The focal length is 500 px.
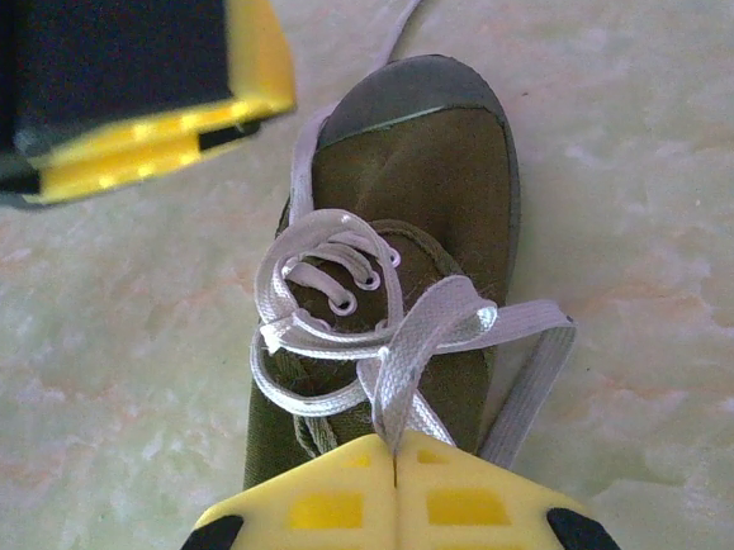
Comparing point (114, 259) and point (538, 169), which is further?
point (114, 259)

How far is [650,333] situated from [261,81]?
149 millimetres

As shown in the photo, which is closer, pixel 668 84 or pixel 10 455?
pixel 668 84

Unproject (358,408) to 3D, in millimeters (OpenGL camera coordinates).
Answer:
(-2, -35, -129)

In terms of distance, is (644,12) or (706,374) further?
(644,12)

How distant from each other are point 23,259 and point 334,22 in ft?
0.856

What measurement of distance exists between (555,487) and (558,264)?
80 millimetres

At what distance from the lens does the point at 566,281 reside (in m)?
0.185

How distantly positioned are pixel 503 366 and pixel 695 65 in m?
0.146

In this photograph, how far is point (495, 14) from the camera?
0.811 feet

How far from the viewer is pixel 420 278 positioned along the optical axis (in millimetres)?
152

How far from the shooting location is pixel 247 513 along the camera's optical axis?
0.216ft

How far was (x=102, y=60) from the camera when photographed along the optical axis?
8.2 centimetres

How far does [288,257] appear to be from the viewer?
5.50 inches

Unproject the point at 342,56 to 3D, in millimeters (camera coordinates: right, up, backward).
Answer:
(-14, 126, -282)

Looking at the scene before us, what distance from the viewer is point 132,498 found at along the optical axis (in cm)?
23.3

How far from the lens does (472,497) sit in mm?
72

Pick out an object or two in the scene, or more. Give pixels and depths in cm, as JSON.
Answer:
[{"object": "shoe", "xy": [420, 176], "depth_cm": 17.5}]
